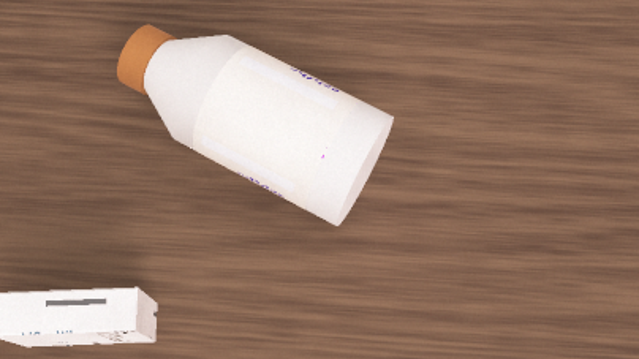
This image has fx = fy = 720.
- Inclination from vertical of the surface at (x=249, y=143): 45°
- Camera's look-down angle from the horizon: 71°
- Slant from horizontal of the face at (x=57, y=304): 0°
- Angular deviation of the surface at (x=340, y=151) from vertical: 77°
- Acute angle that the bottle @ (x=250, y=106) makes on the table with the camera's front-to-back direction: 64°
